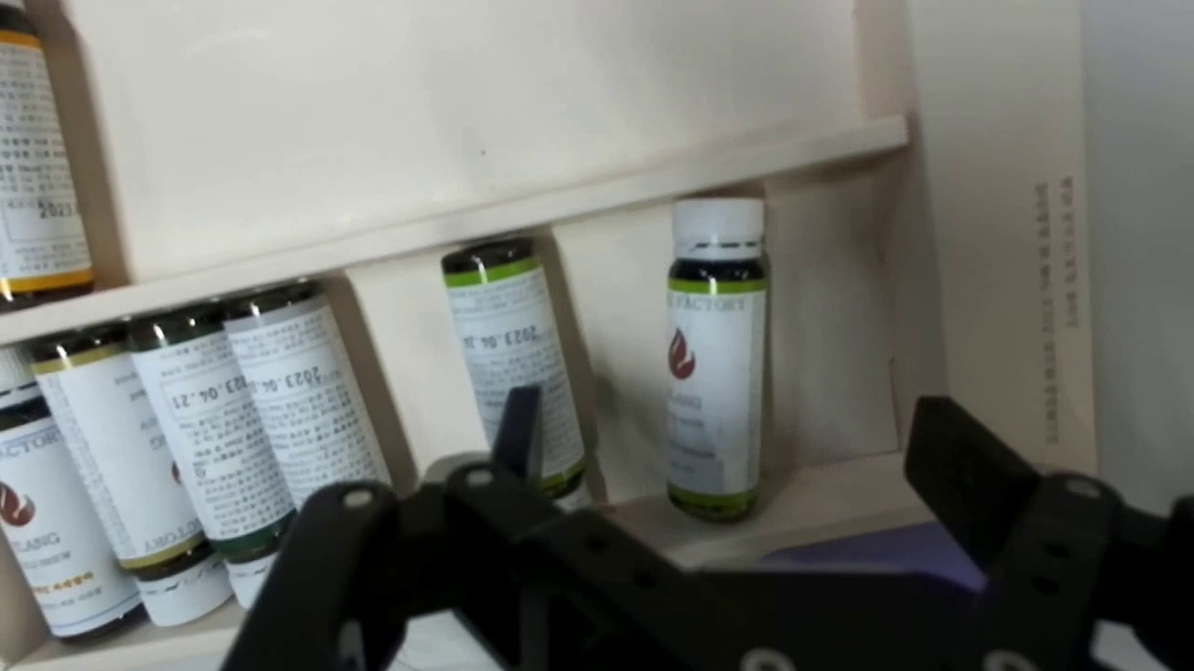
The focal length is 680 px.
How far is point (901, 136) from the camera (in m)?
0.158
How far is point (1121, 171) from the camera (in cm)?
18.2
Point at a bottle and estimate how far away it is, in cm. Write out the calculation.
Position in the image: (719, 276)
Endpoints: (714, 520), (718, 199)
Size in the image = √((718 - 714)² + (520 - 199)²) = 321 px
True size ≈ 8.2 cm
Distance from the camera = focal length × true size / size in the image = 680 × 8.2 / 321 = 17.4 cm
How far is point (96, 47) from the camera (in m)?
0.168
